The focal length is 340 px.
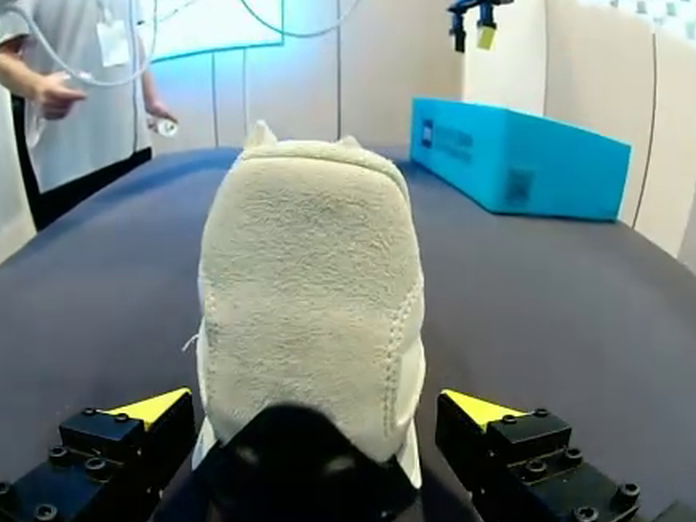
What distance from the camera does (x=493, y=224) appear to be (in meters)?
0.39

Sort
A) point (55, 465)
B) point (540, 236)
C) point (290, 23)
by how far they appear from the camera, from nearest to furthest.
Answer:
point (55, 465) < point (540, 236) < point (290, 23)

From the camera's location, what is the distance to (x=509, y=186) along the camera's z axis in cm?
40.5

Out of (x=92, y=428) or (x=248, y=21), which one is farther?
(x=248, y=21)

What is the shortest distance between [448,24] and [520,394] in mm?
1827

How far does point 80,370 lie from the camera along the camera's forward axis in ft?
0.48

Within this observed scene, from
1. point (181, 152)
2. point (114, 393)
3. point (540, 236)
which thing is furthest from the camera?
point (181, 152)

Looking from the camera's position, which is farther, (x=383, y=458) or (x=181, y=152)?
(x=181, y=152)

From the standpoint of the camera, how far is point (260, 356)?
6.1 cm

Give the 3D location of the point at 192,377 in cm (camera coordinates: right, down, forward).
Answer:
(-8.2, 6.2, 15.9)

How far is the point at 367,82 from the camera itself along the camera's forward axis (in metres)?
1.70

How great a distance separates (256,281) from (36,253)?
0.42 m

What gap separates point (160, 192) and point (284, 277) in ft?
1.68

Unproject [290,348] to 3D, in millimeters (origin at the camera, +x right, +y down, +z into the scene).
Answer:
(-11, 16, 60)

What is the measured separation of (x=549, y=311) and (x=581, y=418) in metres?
0.10

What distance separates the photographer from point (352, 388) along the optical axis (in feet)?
0.21

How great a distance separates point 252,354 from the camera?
0.06m

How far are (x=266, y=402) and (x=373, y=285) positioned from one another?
3.1 cm

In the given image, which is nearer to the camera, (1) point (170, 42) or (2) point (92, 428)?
(2) point (92, 428)

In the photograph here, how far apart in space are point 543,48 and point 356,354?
7.932 ft

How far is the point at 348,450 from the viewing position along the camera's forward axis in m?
0.06

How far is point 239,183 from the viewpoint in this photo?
0.06 meters

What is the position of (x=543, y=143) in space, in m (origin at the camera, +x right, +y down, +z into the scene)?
(0.265, -0.158, 0.380)
